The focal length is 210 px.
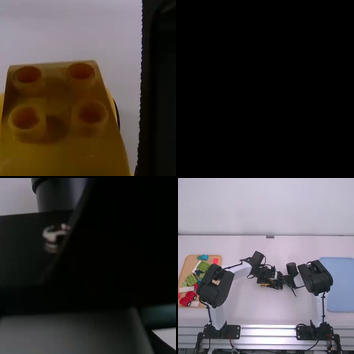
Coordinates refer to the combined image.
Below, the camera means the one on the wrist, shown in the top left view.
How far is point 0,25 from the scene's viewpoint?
203mm

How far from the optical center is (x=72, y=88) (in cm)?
7.2

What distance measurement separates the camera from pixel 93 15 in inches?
8.97

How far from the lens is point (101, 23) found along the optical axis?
218 mm

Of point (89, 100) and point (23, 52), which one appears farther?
point (23, 52)

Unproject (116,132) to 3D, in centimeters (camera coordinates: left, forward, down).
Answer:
(-0.8, 6.5, 1.3)

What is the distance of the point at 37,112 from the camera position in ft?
0.206

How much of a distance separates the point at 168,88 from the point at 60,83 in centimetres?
3.3

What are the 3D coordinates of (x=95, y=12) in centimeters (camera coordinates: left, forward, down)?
(-0.8, 23.5, -8.1)

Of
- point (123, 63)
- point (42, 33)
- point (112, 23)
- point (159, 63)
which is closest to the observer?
point (159, 63)

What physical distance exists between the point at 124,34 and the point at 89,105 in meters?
0.153

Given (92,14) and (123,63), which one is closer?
(123,63)

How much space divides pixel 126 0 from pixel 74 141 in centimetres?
23.7

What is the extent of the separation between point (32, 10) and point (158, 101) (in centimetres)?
20.9

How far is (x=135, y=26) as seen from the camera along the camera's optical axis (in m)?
0.216

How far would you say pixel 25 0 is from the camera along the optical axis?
247 mm

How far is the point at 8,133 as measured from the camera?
0.061 m
